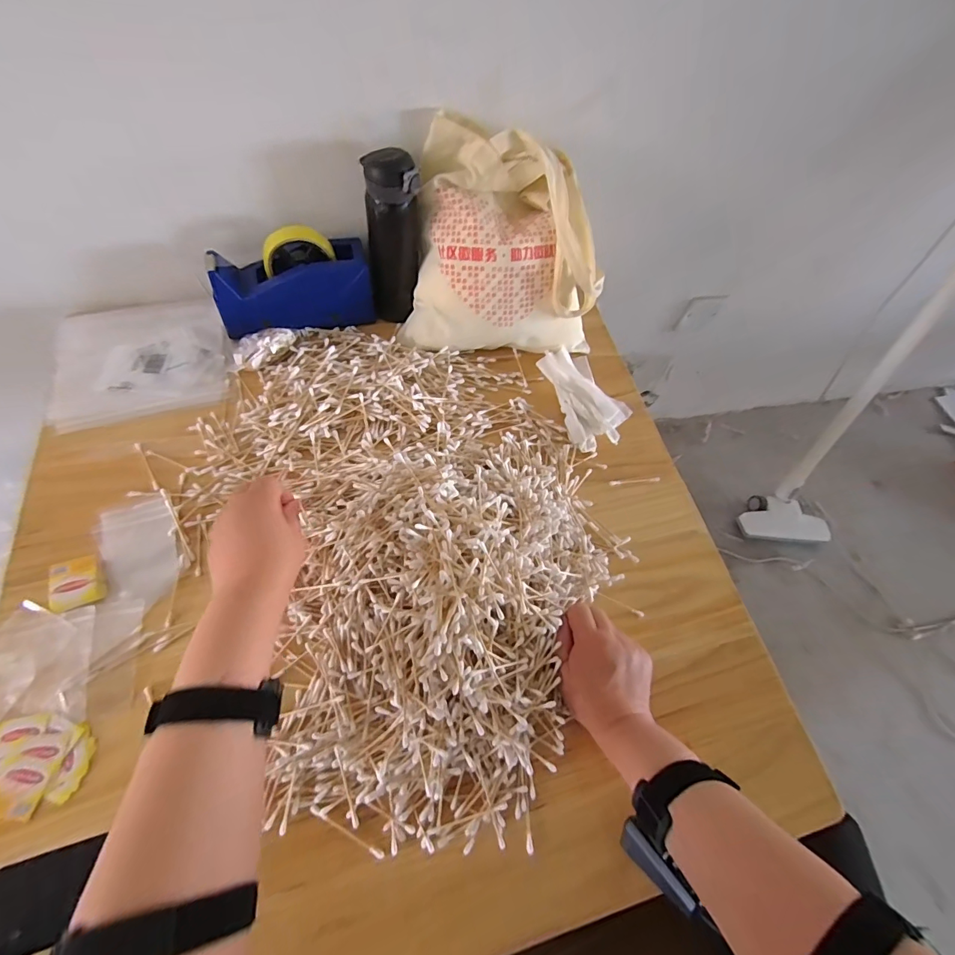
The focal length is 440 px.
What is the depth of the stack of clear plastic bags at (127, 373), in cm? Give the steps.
Opposite edges: (53, 380), (230, 351)
Actual size ≈ 23.6 cm
Apparent size = √((230 - 53)² + (380 - 351)²) = 179 px
Depth = focal length · actual size / apparent size = 440 · 23.6 / 179 = 58.0 cm
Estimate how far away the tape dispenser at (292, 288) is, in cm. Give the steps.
Opposite edges: (212, 296), (371, 277)
Actual size ≈ 21.4 cm
Apparent size = √((371 - 212)² + (296 - 277)²) = 160 px
Depth = focal length · actual size / apparent size = 440 · 21.4 / 160 = 58.9 cm
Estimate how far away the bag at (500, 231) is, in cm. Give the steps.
Opposite edges: (461, 115), (461, 350)
Actual size ≈ 30.9 cm
Apparent size = 350 - 115 = 235 px
Depth = focal length · actual size / apparent size = 440 · 30.9 / 235 = 57.9 cm
